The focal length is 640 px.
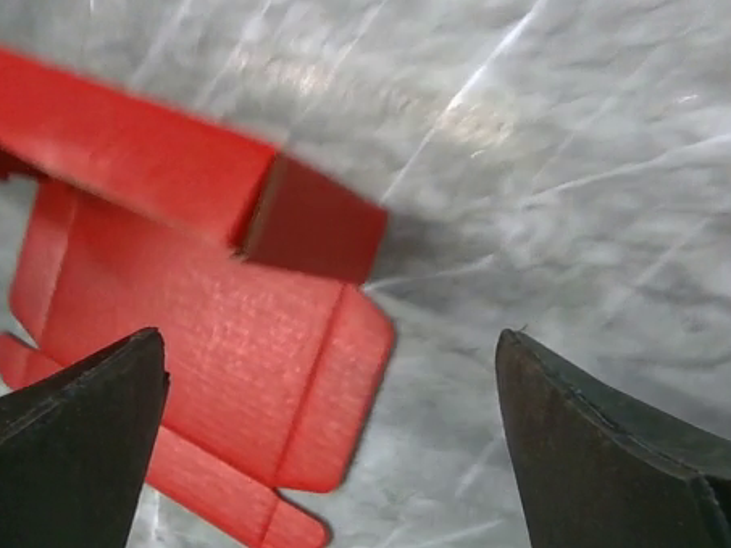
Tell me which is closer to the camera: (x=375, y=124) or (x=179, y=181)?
(x=179, y=181)

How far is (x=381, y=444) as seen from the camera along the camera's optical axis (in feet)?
0.68

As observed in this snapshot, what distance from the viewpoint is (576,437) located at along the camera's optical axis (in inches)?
3.88

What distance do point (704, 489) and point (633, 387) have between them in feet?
0.41

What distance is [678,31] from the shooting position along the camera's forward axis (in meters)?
0.17

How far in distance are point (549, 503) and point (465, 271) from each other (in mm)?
92

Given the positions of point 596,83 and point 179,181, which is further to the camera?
point 596,83

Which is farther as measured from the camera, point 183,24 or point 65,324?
point 65,324

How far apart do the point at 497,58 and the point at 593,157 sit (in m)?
0.04

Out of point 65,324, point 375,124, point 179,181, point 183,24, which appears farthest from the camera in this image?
point 65,324

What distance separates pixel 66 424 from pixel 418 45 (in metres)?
0.15

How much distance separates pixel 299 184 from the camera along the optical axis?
13.3cm

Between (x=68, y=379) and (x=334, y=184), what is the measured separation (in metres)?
0.07

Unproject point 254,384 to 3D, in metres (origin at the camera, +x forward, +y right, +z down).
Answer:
(0.221, -0.039, 0.038)

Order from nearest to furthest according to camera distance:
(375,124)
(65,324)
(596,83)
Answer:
(596,83) < (375,124) < (65,324)

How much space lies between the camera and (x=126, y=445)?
0.409 ft

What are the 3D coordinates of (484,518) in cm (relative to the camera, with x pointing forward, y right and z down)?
(19.6, 3.7, 7.5)

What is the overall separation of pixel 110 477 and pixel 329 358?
0.331 feet

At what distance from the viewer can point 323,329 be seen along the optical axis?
0.692 ft

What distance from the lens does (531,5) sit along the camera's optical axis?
0.603 ft

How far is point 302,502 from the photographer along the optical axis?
0.22 m

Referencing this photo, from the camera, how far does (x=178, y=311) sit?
231 millimetres

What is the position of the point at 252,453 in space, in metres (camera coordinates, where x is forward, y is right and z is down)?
(0.223, -0.040, 0.063)
